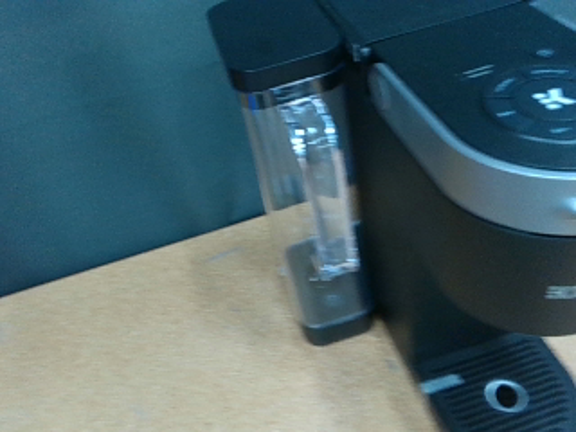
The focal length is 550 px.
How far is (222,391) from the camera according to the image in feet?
1.71

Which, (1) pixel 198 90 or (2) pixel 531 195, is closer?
(2) pixel 531 195

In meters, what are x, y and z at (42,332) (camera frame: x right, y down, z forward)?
(-0.279, 0.128, 0.610)

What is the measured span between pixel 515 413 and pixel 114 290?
438mm

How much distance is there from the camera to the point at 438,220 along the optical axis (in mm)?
303

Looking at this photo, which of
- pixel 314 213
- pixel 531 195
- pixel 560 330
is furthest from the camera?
pixel 314 213

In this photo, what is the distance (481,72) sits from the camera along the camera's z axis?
29.8 centimetres

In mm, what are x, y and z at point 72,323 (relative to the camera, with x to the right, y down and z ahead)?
(-247, 119, 613)

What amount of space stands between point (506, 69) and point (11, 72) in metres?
0.45

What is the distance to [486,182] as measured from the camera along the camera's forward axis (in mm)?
248

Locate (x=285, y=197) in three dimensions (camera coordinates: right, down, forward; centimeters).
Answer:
(-0.9, -1.4, 41.2)

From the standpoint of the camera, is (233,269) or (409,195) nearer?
(409,195)

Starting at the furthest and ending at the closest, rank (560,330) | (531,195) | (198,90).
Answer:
(198,90), (560,330), (531,195)

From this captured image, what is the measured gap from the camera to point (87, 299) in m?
0.64

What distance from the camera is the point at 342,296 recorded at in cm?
51.5

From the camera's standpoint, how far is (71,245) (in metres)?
0.66

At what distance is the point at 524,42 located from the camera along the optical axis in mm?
314

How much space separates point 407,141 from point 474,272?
0.264ft

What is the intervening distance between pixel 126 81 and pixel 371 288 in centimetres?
32.3

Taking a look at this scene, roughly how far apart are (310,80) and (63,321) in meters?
0.43

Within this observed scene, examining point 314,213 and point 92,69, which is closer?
point 314,213

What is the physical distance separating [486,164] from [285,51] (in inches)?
6.46

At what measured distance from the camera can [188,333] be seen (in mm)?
578
